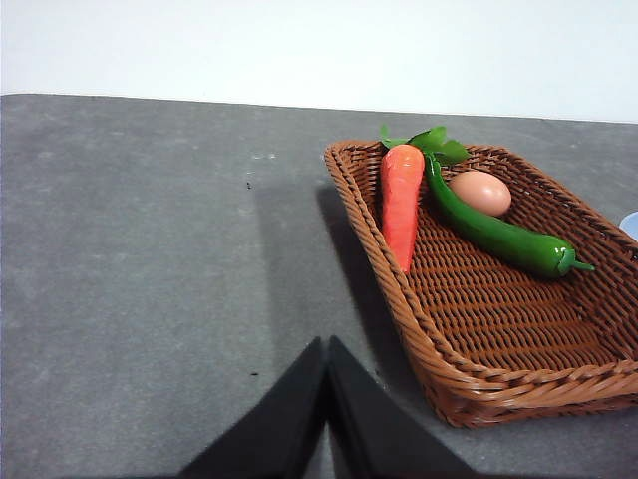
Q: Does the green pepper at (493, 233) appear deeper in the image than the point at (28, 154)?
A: Nope.
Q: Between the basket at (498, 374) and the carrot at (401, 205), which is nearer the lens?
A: basket
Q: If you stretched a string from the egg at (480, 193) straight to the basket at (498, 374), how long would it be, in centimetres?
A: 24.5
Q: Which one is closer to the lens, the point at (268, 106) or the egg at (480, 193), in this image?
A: egg at (480, 193)
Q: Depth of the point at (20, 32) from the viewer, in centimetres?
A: 59.1
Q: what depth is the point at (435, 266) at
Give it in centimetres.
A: 35.9
